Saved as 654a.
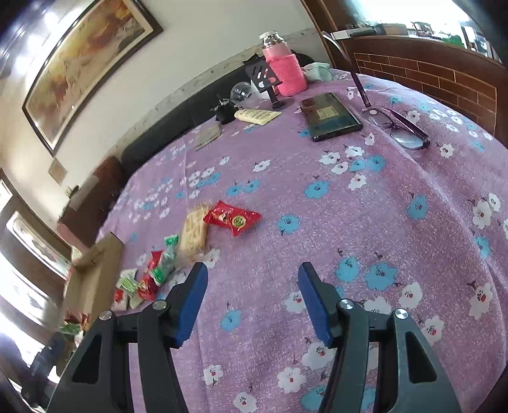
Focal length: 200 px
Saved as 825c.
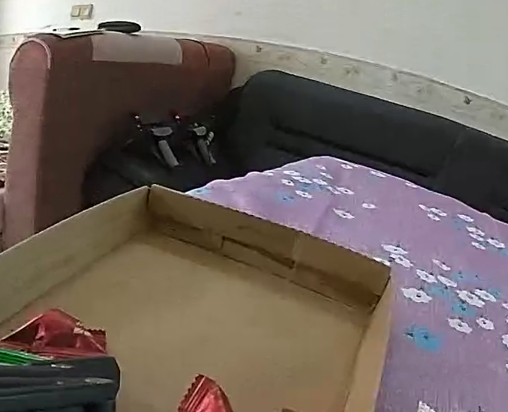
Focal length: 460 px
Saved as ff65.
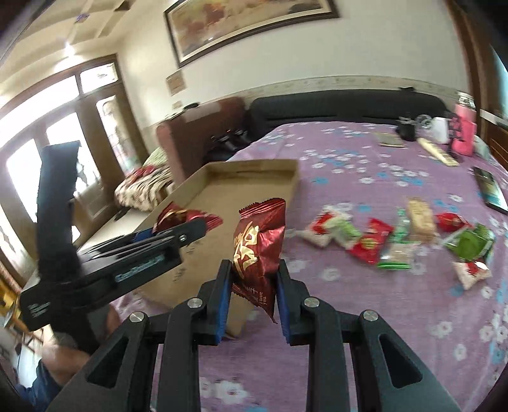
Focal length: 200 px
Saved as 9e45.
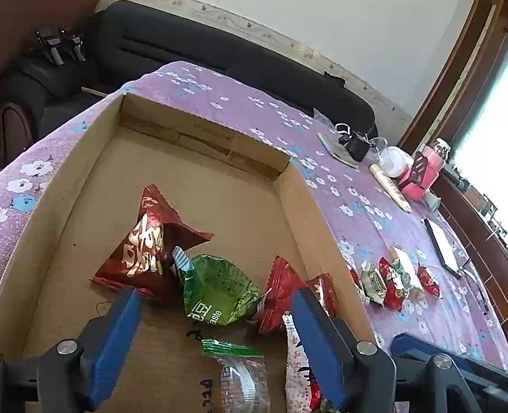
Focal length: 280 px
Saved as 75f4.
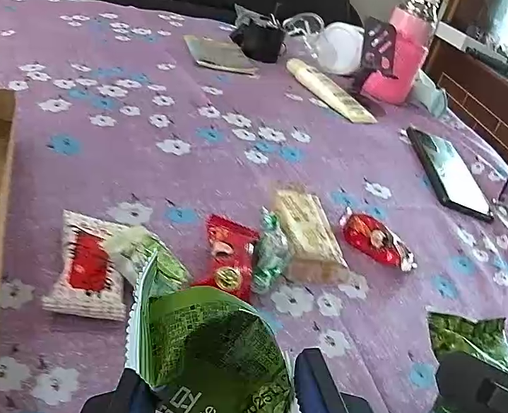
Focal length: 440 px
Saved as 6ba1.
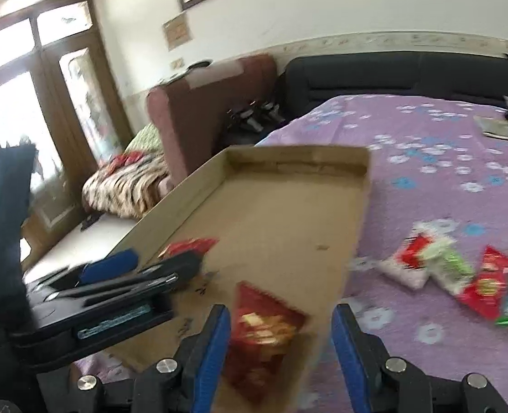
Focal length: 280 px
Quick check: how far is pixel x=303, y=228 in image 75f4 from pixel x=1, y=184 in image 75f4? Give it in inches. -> 7.9 inches.
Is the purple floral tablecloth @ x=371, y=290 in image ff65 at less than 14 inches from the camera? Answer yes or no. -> Yes.
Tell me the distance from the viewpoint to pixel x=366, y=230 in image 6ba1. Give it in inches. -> 9.6 inches.
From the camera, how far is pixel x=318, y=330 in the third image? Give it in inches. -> 2.4 inches.
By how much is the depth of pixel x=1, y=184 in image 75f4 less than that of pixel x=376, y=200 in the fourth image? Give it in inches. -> 10.7 inches.
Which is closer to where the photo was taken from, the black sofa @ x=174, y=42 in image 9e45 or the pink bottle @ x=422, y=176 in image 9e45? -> The pink bottle.
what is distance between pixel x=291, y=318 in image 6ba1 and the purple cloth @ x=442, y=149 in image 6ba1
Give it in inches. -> 14.0 inches.
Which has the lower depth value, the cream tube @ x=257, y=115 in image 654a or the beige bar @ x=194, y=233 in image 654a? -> The beige bar.
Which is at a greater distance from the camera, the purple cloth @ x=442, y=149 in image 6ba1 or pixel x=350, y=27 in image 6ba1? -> Pixel x=350, y=27 in image 6ba1.
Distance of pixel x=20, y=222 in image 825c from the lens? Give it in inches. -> 53.0 inches.
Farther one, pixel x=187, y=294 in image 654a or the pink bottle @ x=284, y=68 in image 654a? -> The pink bottle @ x=284, y=68 in image 654a.
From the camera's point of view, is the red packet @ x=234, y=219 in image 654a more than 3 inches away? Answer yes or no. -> Yes.
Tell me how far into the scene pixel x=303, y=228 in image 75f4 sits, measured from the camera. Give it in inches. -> 11.5 inches.
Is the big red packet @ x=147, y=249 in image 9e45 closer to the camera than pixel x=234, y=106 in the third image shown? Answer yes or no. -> Yes.
